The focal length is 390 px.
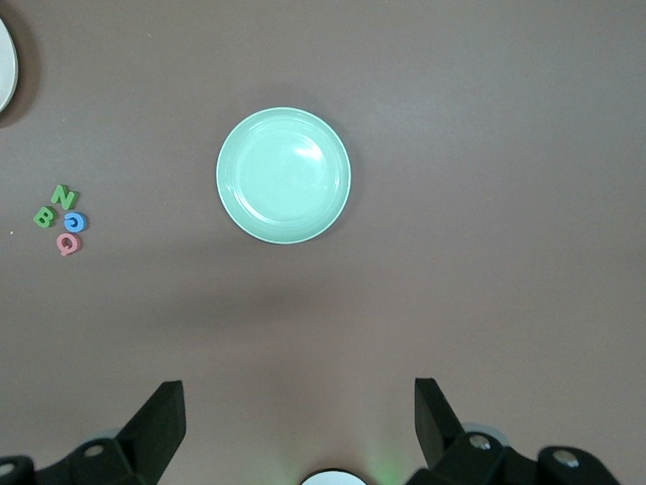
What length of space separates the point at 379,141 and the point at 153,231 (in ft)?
1.244

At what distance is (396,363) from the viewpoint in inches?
25.71

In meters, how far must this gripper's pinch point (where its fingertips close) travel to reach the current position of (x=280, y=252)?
0.464

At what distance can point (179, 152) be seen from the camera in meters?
0.596

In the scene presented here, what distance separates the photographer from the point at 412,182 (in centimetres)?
59.6

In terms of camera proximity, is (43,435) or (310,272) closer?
(310,272)

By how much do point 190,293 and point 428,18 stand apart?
0.552 metres

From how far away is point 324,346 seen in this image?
2.133ft

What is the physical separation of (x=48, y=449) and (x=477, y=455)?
0.869 m

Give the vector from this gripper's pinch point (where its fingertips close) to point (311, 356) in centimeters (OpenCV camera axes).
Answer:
(-1.2, 12.8, 49.0)

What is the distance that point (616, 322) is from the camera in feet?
2.067

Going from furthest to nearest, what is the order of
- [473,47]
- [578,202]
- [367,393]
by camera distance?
1. [367,393]
2. [578,202]
3. [473,47]

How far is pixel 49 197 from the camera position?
0.613m

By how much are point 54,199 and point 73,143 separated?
94 mm

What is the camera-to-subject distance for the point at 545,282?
620mm

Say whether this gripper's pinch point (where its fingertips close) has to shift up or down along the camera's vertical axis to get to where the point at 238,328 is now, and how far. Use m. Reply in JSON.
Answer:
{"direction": "down", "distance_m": 0.081}

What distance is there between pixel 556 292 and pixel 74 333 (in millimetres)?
802

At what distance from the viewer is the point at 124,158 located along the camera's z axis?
599 millimetres

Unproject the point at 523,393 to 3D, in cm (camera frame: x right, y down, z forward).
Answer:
(33.6, 25.4, 65.8)

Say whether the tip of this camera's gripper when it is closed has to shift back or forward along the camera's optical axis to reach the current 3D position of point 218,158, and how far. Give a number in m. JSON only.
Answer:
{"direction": "forward", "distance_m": 0.406}

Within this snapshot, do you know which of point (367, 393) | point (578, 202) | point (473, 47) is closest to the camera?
point (473, 47)

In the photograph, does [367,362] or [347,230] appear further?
[367,362]

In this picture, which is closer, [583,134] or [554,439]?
[583,134]

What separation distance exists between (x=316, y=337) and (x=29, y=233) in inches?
19.47

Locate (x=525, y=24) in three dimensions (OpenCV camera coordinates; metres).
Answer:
(0.285, -0.312, 0.551)

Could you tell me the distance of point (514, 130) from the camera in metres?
0.578

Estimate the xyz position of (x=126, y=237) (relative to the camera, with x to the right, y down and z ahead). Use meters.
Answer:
(-0.318, -0.010, 0.622)
